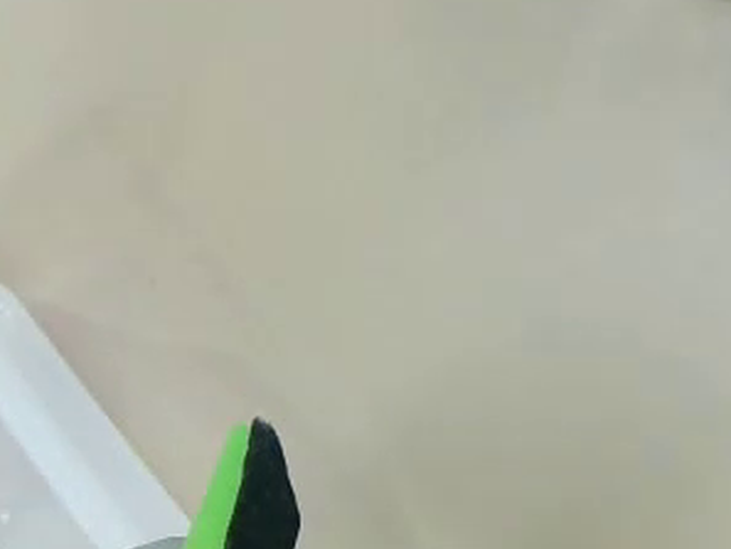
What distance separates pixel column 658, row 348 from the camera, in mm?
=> Approximately 352 millimeters
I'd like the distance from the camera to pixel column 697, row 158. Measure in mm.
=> Approximately 351 millimeters
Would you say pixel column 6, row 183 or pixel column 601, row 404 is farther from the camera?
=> Pixel column 6, row 183
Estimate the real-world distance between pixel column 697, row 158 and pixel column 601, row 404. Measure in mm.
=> Approximately 110 millimeters
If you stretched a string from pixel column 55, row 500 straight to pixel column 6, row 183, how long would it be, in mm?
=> Approximately 160 millimeters
